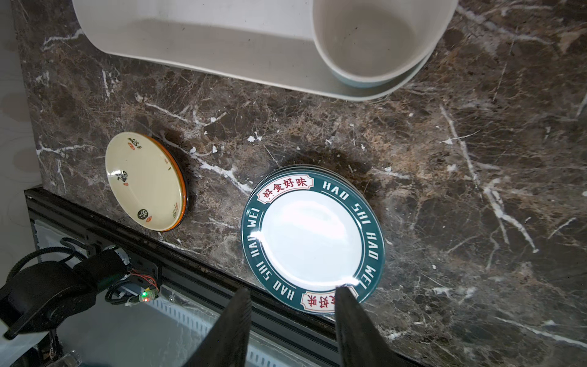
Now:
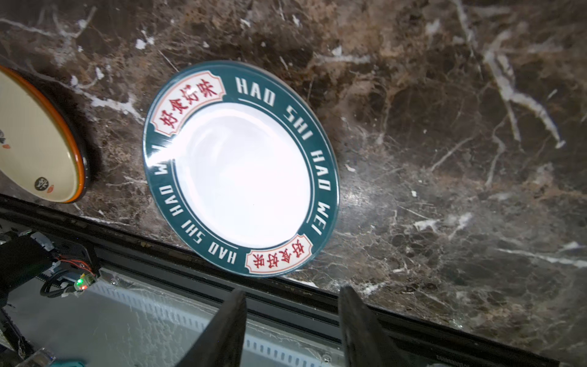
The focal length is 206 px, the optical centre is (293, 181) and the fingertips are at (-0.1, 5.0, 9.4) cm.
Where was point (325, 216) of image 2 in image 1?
[370, 276]
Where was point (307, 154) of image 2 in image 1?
[363, 233]
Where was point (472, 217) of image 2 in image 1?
[476, 290]
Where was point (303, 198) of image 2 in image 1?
[354, 260]
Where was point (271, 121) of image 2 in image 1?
[341, 208]
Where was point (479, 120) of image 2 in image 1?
[481, 226]
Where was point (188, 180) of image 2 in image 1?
[270, 234]
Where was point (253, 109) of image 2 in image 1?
[330, 198]
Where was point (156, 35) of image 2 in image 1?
[264, 136]
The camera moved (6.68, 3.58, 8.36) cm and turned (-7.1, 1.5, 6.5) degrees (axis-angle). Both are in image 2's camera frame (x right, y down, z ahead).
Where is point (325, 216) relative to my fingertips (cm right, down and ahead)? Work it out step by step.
In image 1: (370, 276)
Lens distortion: small
Corrected for the turn = (370, 276) rotated by (7.1, -1.5, -6.5) degrees = (369, 238)
Parallax in x = 369 − 325 = 44 px
Pixels from centre = 369 − 293 = 76 px
Depth = (focal length × move right − pixels from centre × move ahead) / parallax = (206 × 6.68 − 76 × 8.36) / 44 = (1376.08 − 635.36) / 44 = 740.72 / 44 = 16.8 cm
Right of the camera ≈ 2.6 cm
Down from the camera ≈ 2.7 cm
From the fingertips = (right, down, depth) − fingertips = (2.6, 2.7, 16.8) − (-0.1, 5.0, 9.4) = (2.7, -2.3, 7.4) cm
If I closed now, would that point be between the fingertips? no
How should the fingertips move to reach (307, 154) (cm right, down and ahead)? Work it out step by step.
In image 1: (363, 233)
Lens distortion: small
Corrected for the turn = (363, 233) rotated by (7.1, -1.5, -6.5) degrees = (360, 199)
Parallax in x = 360 − 307 = 53 px
Pixels from centre = 360 − 293 = 67 px
Depth = (focal length × move right − pixels from centre × move ahead) / parallax = (206 × 6.68 − 67 × 8.36) / 53 = (1376.08 − 560.12) / 53 = 815.96 / 53 = 15.4 cm
Right of the camera = (x − centre x) × depth / focal length = (307 − 293) × 15.4 / 206 = 1.0 cm
Down from the camera = (y − centre y) × depth / focal length = (154 − 181) × 15.4 / 206 = -2.0 cm
From the fingertips = (right, down, depth) − fingertips = (1.0, -2.0, 15.4) − (-0.1, 5.0, 9.4) = (1.1, -7.0, 6.0) cm
If I closed now, would that point be between the fingertips? no
